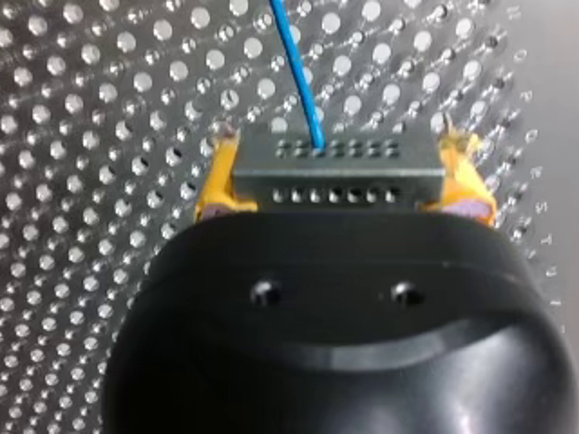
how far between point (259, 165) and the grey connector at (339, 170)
I get 1.8 cm.

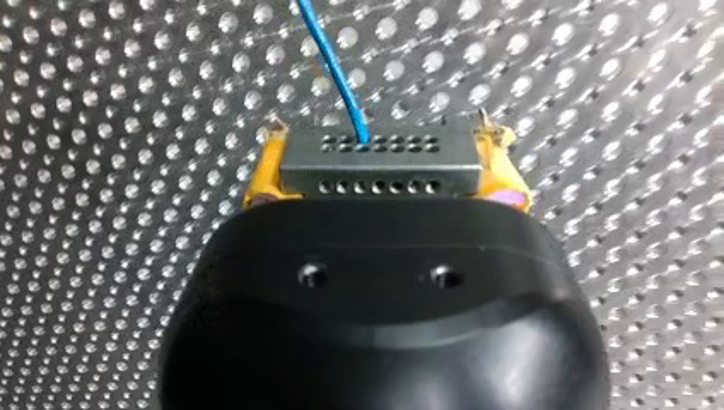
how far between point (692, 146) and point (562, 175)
I get 6.0 cm.

